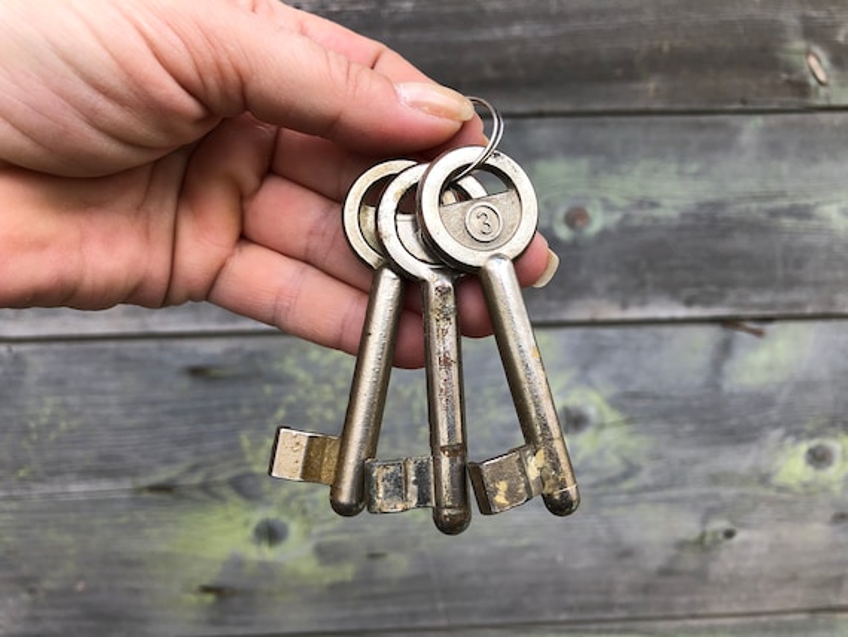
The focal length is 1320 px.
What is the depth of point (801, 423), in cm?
37.2
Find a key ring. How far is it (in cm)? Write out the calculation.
Pixel: (491, 139)
Edges: (466, 176), (493, 106)
Size in the image = sqrt((493 - 466)^2 + (176 - 106)^2) = 75 px
Physical size: about 1.6 cm
Distance = focal length * physical size / size in the image = 1320 * 1.6 / 75 = 28.2 cm
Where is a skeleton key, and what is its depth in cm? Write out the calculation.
Pixel: (436, 371)
Edges: (412, 168), (442, 532)
Size in the image = sqrt((442 - 412)^2 + (532 - 168)^2) = 365 px
Physical size: about 7.5 cm
Distance = focal length * physical size / size in the image = 1320 * 7.5 / 365 = 27.1 cm
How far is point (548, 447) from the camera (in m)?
0.264
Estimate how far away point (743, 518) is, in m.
0.377
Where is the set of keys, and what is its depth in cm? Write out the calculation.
Pixel: (436, 268)
Edges: (436, 524), (472, 98)
Size in the image = sqrt((472 - 436)^2 + (524 - 98)^2) = 428 px
Physical size: about 8.9 cm
Distance = focal length * physical size / size in the image = 1320 * 8.9 / 428 = 27.4 cm
